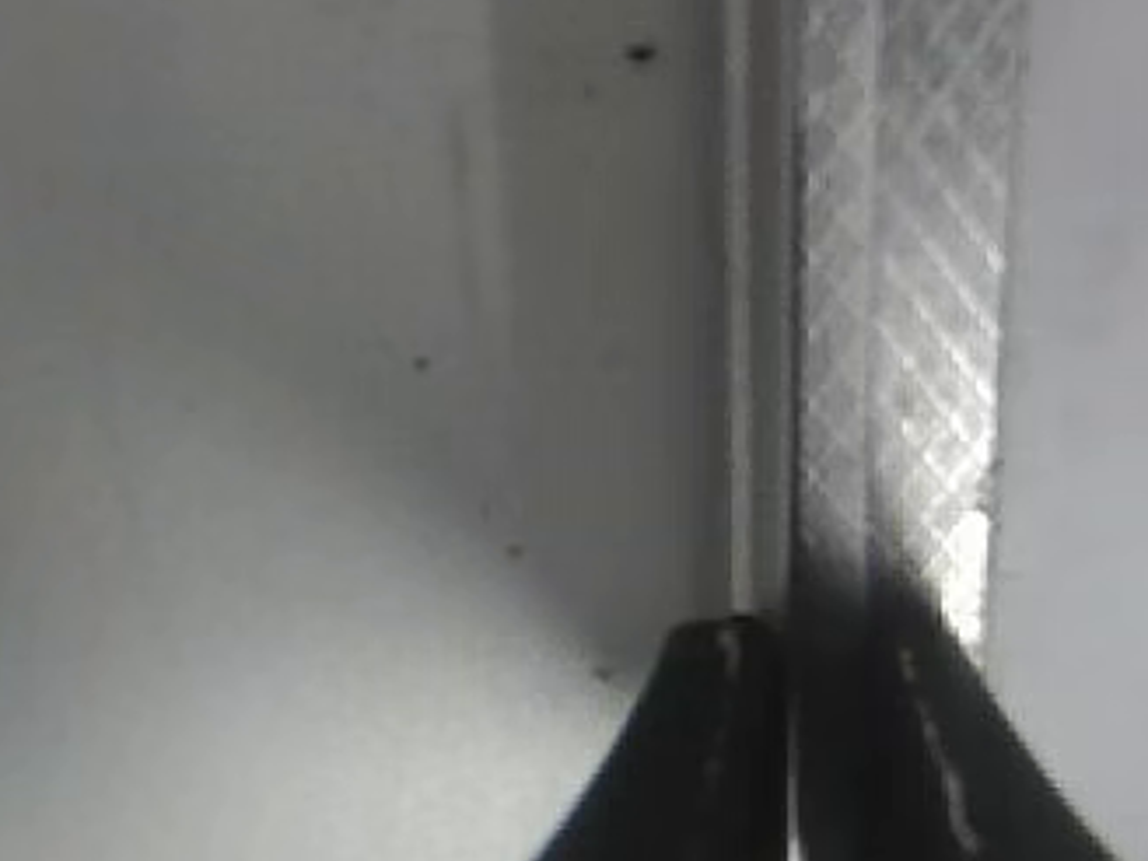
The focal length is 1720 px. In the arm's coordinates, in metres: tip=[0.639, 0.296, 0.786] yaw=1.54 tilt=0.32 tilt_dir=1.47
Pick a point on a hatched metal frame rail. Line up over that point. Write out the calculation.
Hatched metal frame rail: pixel (915, 40)
Going straight down, the gripper lands at: (720, 632)
Error right in the image ≈ 0.010 m
Error up in the image ≈ 0.049 m
Image right, in the arm's axes = (cos(yaw), sin(yaw)) = (cos(1.54), sin(1.54)) = (0.031, 1.000)
Image up, in the arm's axes = (-sin(yaw), cos(yaw)) = (-1.000, 0.031)
Move = error right × image right + error up × image up = 0.010 × (0.031, 1.000) + 0.049 × (-1.000, 0.031) = (-0.049, 0.012) m
Goal = tip + move = (0.639, 0.296) + (-0.049, 0.012) = (0.590, 0.308) m
Length of the move = √((-0.049)² + 0.012²) = 0.050 m
Already lined up (within 0.02 m)? 0.050 ≥ 0.02, so no
